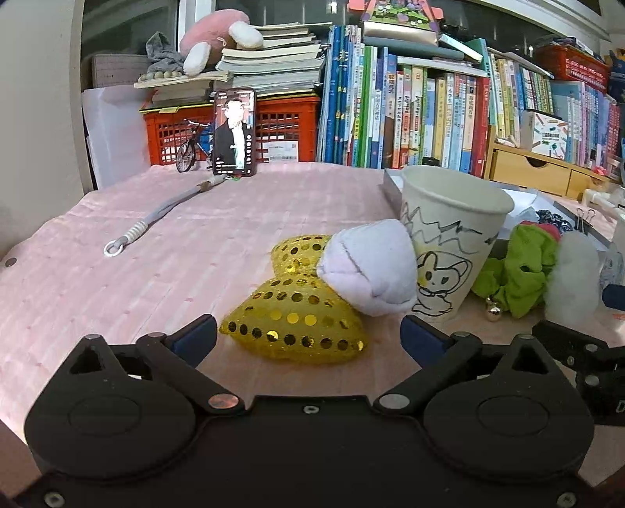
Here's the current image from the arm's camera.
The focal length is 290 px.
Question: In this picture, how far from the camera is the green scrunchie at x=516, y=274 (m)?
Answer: 0.153 meters

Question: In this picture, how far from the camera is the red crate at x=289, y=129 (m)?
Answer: 0.518 meters

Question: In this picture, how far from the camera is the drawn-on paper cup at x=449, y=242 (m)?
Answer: 0.147 meters

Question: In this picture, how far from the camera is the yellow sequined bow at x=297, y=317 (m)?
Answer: 0.144 meters

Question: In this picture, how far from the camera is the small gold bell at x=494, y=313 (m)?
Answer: 0.172 meters

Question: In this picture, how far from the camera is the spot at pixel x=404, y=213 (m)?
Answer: 0.168 meters

